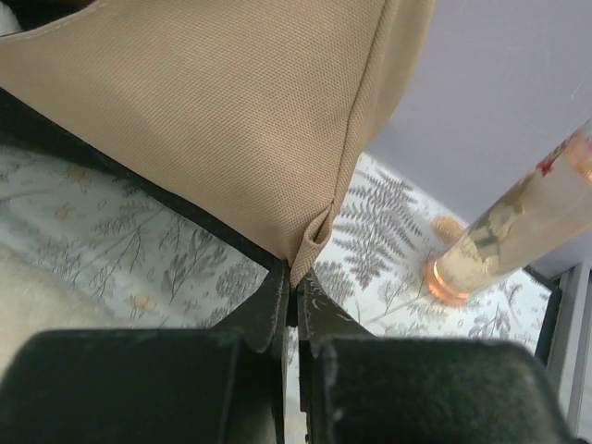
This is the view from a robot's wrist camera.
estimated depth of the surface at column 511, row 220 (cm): 25.1
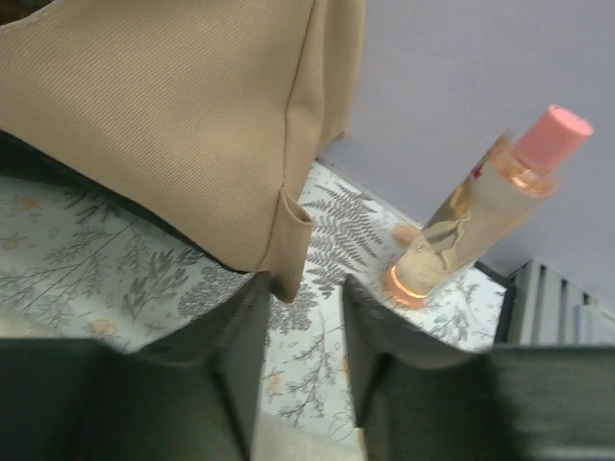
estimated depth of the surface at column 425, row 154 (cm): 45.5
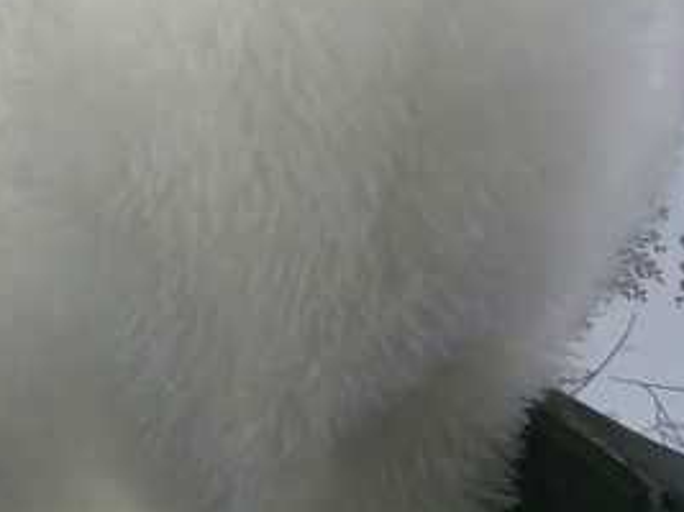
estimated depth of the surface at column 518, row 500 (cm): 13.0
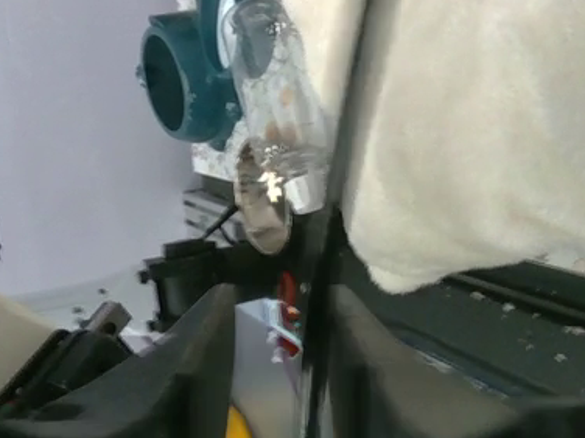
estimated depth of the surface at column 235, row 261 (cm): 60.8
